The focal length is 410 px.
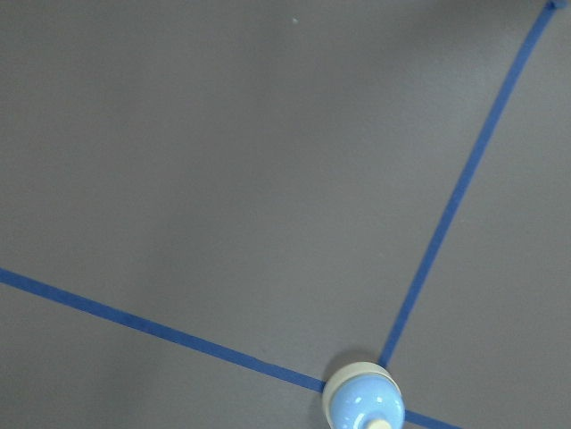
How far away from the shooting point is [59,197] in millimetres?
290

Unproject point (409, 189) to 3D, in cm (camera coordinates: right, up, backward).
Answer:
(9.8, 2.1, -33.0)

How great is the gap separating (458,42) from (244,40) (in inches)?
6.51

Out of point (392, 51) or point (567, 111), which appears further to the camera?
point (567, 111)

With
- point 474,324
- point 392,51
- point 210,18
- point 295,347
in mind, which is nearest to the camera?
point 210,18

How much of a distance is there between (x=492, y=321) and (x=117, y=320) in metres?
0.310

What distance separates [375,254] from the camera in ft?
1.097

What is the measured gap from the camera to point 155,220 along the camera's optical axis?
30.2 cm

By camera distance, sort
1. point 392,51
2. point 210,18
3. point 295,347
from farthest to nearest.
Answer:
point 295,347, point 392,51, point 210,18

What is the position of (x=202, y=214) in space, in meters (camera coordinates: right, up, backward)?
(-0.061, 0.002, -0.307)

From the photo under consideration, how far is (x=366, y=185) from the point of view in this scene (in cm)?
32.4

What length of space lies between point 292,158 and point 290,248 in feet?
0.226

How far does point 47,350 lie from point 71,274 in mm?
60

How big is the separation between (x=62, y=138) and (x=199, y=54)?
0.364ft

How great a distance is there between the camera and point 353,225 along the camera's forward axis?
12.91 inches

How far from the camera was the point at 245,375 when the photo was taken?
13.06 inches

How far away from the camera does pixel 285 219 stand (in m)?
0.319

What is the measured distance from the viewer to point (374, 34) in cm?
30.8

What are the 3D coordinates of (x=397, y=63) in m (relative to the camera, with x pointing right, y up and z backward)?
(0.085, 0.117, -0.315)

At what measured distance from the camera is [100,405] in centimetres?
31.6

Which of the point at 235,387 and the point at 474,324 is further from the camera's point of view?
the point at 474,324
